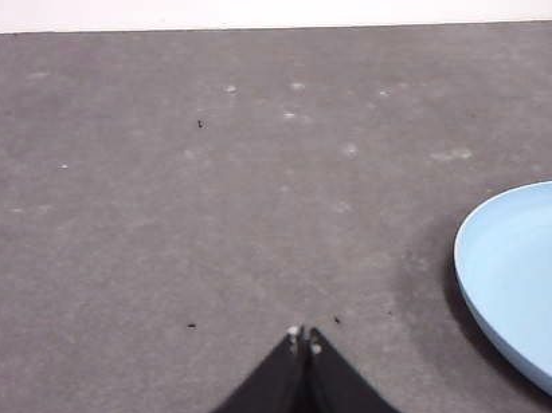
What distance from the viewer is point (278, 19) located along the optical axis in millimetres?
755

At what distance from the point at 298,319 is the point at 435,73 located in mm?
400

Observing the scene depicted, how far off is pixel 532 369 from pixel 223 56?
0.50m

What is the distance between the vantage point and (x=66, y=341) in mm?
297

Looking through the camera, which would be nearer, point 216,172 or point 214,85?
point 216,172

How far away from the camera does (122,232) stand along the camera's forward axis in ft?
1.24

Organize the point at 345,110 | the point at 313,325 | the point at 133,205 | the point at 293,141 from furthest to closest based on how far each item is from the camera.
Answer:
the point at 345,110
the point at 293,141
the point at 133,205
the point at 313,325

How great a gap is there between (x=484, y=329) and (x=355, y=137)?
0.822ft

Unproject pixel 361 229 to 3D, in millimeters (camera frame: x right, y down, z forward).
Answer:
(54, 15, 378)

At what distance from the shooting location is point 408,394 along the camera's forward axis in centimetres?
26.5

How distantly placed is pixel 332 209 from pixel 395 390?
0.15 m

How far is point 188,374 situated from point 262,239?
4.46 inches

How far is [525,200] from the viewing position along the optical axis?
1.190ft

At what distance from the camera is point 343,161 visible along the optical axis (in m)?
0.46

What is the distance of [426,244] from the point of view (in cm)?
36.5

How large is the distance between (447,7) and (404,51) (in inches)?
5.41

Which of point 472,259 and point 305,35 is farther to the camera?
point 305,35

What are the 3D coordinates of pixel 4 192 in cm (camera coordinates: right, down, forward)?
(-18.1, -0.9, 41.9)

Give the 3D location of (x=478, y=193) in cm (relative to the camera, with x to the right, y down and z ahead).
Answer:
(14.0, -0.9, 41.6)

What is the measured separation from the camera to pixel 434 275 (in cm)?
33.9

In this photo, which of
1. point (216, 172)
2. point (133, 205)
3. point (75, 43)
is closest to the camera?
point (133, 205)

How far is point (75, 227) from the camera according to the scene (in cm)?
38.3

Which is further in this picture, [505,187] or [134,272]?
[505,187]
